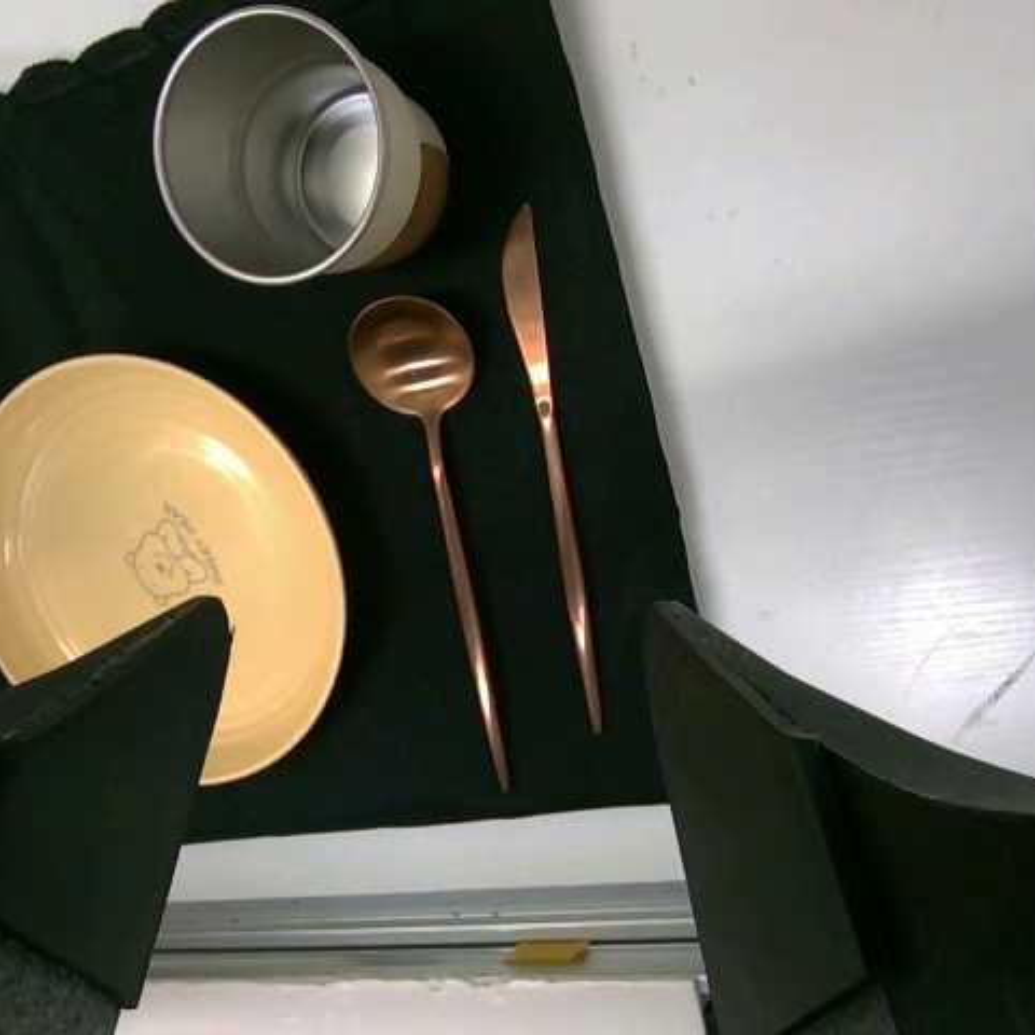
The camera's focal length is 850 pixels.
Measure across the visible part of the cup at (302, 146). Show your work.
Actual size ≈ 7.8 cm
Edges: (200, 254), (376, 68)
Size in the image = √((376 − 200)² + (254 − 68)²) = 256 px
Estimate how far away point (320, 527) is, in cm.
34.4
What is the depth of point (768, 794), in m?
0.088
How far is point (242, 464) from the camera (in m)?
0.367
